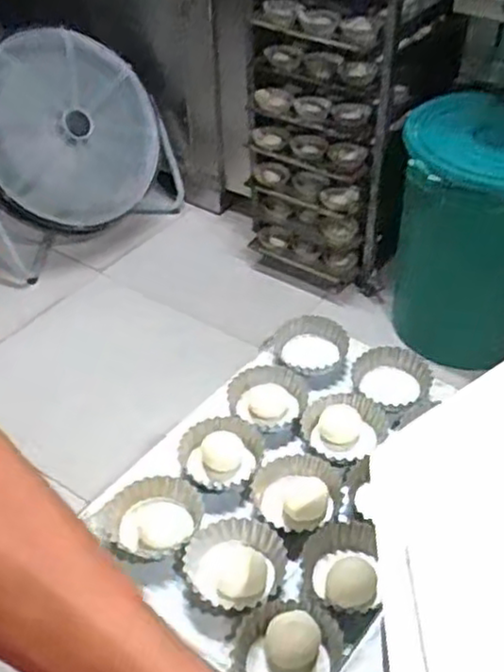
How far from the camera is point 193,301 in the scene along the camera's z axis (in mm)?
2057

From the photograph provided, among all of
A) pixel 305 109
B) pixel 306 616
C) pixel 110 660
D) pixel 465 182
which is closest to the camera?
pixel 110 660

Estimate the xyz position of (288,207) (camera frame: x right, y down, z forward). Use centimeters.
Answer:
(10.2, -35.7, 198.4)

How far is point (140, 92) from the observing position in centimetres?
211.0

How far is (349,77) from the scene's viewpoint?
1781mm

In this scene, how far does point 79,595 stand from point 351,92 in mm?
1717

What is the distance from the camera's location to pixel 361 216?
1.91 metres

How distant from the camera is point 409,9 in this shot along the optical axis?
1.86 metres

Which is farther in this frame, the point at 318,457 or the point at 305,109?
the point at 305,109

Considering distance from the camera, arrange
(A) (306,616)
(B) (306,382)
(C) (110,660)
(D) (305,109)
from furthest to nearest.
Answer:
(D) (305,109) > (B) (306,382) > (A) (306,616) > (C) (110,660)

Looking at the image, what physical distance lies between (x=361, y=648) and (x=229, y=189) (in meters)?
1.88

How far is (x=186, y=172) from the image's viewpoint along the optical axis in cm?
233.7

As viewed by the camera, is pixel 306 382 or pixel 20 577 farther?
pixel 306 382

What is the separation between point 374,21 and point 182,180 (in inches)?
33.98

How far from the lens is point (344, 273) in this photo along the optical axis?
199.3 cm

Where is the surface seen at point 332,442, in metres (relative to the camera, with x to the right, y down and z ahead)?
(0.096, 0.126, 0.834)

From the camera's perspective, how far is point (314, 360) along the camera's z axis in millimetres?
918

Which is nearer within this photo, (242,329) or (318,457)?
(318,457)

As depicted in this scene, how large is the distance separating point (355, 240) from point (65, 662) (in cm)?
174.1

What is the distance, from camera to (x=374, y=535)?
2.372 ft

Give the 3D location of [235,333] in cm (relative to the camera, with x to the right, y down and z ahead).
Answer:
(-4.4, -0.6, 192.9)

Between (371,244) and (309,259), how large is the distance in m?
0.18

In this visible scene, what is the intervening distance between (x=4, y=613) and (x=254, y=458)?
553mm
